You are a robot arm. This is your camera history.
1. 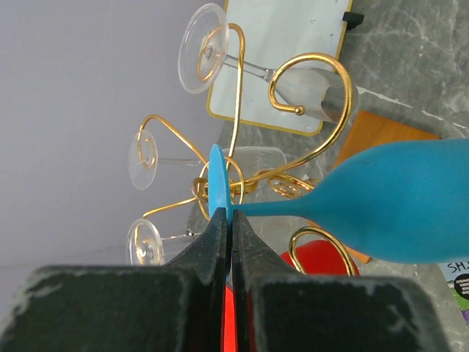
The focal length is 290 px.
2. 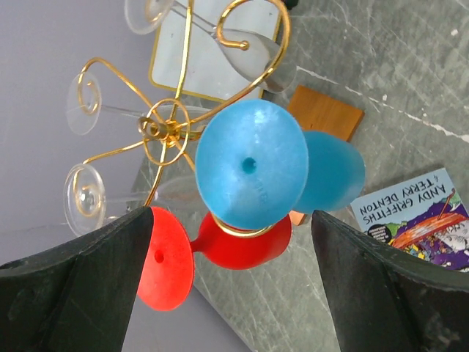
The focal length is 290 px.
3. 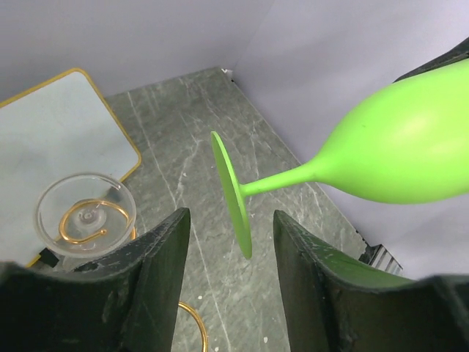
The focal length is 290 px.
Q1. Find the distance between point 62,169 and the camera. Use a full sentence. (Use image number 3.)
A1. The camera sees point 62,169 at a depth of 0.47 metres.

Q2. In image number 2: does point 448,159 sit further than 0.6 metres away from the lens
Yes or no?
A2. no

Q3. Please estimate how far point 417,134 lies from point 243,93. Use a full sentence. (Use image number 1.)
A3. Taking depth into account, point 417,134 and point 243,93 are 0.28 metres apart.

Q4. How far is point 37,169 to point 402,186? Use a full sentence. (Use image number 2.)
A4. The actual distance between point 37,169 and point 402,186 is close to 0.66 metres.

